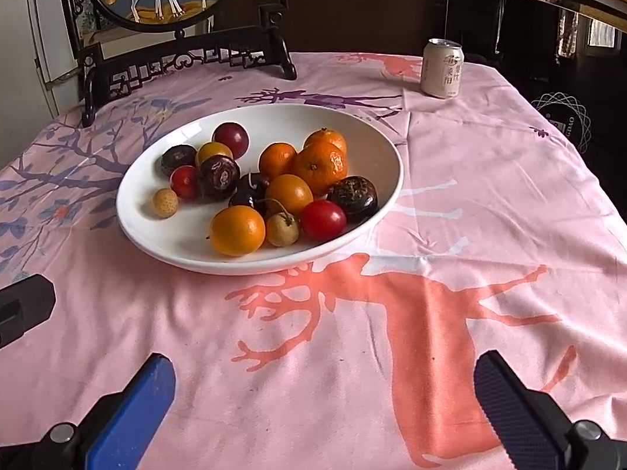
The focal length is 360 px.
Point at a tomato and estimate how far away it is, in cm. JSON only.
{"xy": [324, 221], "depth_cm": 25.5}
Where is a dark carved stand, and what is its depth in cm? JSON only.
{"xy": [115, 78], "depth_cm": 52.4}
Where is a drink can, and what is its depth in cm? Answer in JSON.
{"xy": [441, 72], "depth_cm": 48.4}
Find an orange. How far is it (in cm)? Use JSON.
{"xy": [320, 162], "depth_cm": 29.0}
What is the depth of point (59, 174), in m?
0.380
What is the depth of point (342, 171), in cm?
29.5
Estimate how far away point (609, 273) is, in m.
0.241
